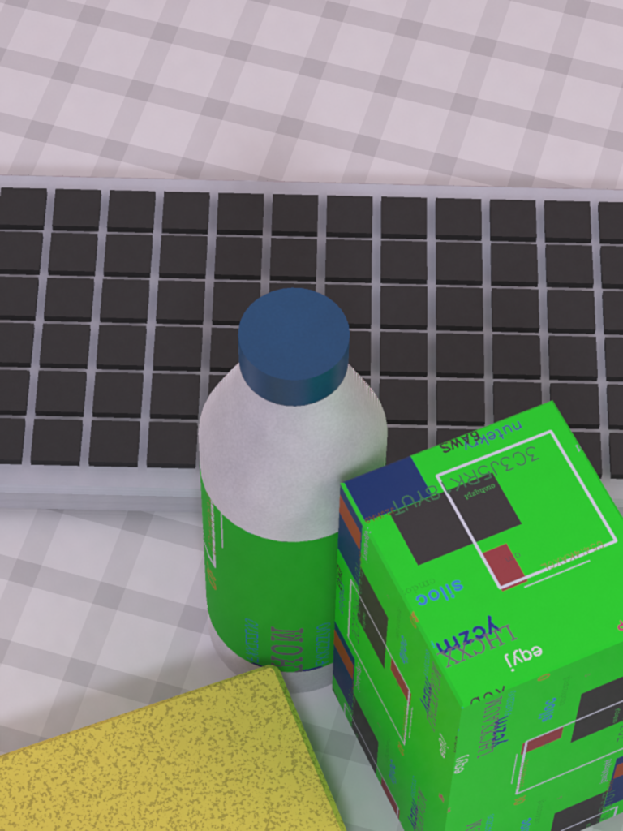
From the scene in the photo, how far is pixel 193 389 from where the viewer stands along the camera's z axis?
861 millimetres

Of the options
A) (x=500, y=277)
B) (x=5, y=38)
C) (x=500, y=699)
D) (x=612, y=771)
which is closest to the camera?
(x=500, y=699)

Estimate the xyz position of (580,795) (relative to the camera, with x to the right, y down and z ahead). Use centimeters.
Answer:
(8.0, 11.3, 77.0)

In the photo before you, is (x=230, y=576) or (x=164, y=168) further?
(x=164, y=168)

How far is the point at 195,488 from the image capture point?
2.768ft

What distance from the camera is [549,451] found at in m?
0.717

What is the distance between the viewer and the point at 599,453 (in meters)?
0.849

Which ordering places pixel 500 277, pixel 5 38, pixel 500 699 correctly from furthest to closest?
1. pixel 5 38
2. pixel 500 277
3. pixel 500 699

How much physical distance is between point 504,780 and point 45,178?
0.298 meters

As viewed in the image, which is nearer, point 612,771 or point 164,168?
point 612,771

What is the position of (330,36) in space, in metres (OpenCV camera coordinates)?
(0.007, -0.141, 0.965)

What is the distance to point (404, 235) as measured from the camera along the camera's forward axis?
89.6 cm

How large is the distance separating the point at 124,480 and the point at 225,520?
108 mm

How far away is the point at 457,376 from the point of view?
86.7cm

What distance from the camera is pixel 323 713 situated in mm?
816

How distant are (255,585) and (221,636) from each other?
0.052 meters

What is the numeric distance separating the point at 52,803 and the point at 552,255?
26.5cm

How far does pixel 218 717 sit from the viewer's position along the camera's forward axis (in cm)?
78.2

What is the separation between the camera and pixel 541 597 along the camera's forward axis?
0.693 meters

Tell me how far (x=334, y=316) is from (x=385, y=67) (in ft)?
0.913

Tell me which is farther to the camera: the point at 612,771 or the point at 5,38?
the point at 5,38

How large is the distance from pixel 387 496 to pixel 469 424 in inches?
5.99

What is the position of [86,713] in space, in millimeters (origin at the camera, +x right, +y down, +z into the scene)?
(-71, 94, 816)
